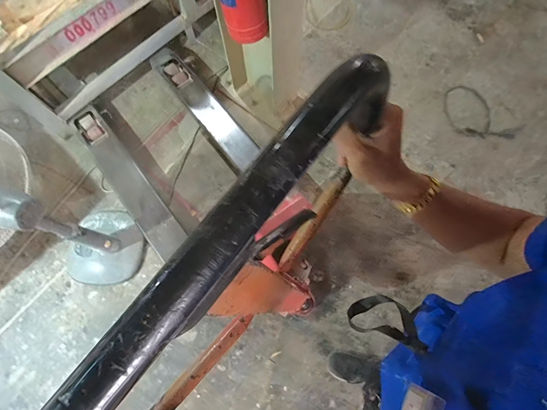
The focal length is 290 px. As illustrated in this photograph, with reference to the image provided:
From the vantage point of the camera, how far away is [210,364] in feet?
1.07

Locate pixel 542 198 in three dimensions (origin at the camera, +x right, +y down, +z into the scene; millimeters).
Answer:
(1268, -31, 1388)

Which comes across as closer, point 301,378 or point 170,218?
point 301,378

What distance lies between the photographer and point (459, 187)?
4.661 feet

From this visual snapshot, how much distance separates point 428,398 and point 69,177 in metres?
1.77

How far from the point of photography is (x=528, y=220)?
33.9cm

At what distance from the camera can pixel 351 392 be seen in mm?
1198

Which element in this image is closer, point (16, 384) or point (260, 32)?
point (260, 32)

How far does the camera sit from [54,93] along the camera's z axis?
1713 millimetres

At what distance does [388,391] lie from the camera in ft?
1.73

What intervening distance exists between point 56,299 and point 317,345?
1186 millimetres

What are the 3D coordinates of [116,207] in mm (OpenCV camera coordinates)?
(-787, 13, 1476)

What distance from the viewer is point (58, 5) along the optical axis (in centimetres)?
131.1

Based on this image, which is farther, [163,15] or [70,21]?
[163,15]

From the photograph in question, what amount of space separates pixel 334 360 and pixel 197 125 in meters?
1.32

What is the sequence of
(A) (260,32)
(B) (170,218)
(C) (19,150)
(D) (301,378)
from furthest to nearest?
1. (B) (170,218)
2. (D) (301,378)
3. (A) (260,32)
4. (C) (19,150)

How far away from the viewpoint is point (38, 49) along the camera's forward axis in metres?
1.27

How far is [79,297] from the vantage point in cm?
133.6

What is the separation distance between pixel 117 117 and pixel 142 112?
0.17 m

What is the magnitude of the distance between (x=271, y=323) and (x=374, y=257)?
22.11 inches

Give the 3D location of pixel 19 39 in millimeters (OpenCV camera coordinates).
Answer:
(-1083, -707, 1253)

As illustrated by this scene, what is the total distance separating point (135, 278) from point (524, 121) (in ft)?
6.89

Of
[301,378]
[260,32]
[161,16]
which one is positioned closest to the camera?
[260,32]
